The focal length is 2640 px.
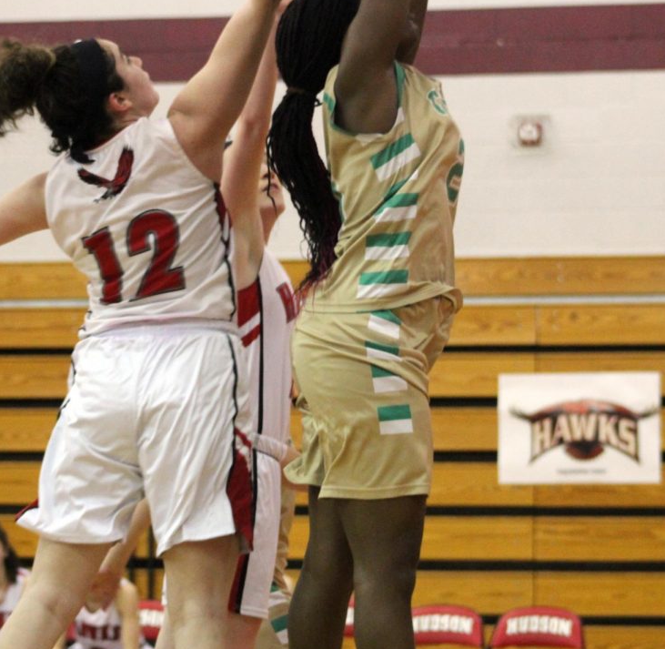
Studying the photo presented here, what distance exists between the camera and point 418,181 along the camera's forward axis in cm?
582

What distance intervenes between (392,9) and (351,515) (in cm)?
109

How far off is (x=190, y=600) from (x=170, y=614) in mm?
107

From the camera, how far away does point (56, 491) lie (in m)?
6.02

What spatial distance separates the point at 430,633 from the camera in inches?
558

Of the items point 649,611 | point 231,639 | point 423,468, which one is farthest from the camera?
point 649,611

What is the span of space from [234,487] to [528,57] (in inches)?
403

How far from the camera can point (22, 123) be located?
648 inches

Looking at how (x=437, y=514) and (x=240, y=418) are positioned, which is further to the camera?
(x=437, y=514)

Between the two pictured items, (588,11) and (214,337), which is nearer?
(214,337)

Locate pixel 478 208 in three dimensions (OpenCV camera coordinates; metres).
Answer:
(0.88, -0.69, 15.87)

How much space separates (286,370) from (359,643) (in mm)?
1843

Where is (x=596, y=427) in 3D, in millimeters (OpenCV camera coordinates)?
(1559, 607, 15616)

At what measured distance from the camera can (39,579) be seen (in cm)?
593

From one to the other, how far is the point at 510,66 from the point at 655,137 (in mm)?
1002

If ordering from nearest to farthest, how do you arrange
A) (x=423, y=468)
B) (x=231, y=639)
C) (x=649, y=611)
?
(x=423, y=468) < (x=231, y=639) < (x=649, y=611)

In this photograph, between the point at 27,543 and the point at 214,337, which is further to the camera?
the point at 27,543

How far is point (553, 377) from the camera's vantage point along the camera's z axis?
1578 cm

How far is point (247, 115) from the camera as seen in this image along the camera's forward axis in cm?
684

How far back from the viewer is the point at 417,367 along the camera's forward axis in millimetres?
5827

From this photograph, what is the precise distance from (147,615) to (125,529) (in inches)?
349

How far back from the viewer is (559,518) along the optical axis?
15.7 meters

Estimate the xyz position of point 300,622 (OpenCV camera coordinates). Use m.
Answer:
(-0.07, 0.66, 5.84)
